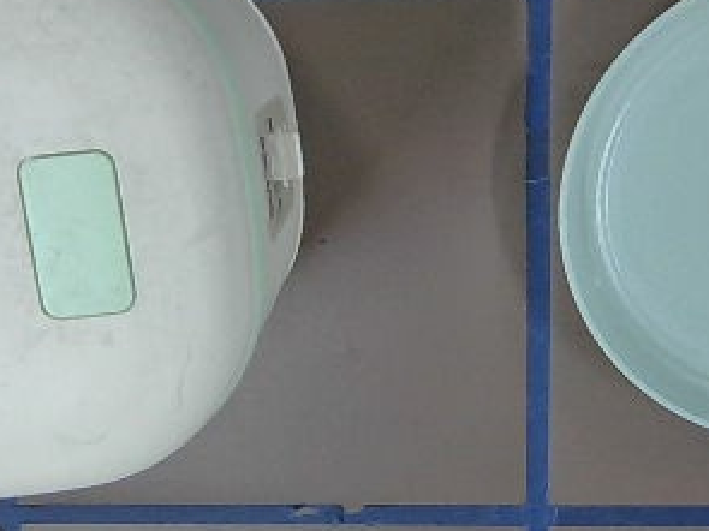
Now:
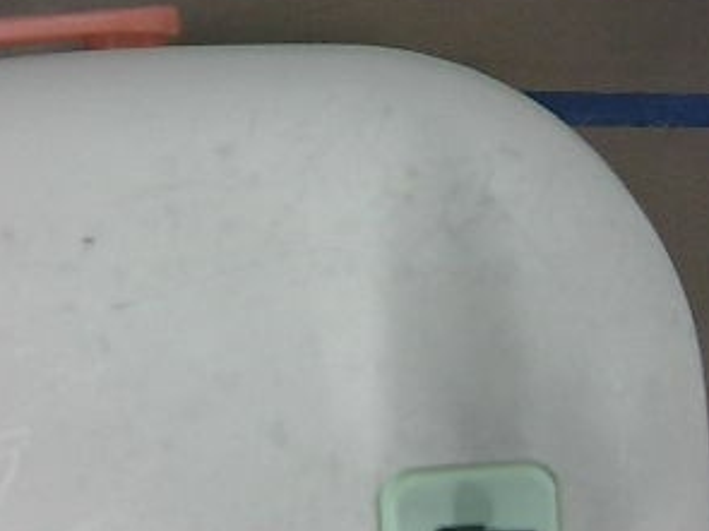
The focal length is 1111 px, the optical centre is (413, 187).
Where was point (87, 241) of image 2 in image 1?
out of view
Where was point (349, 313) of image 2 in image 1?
out of view
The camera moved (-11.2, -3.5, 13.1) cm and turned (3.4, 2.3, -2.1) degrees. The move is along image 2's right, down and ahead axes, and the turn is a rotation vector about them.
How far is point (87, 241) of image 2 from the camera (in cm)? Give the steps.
In image 1: out of view, so can't triangulate
Depth: about 15.6 cm
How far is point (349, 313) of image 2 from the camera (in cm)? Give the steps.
In image 1: out of view, so can't triangulate
Depth: about 15.5 cm
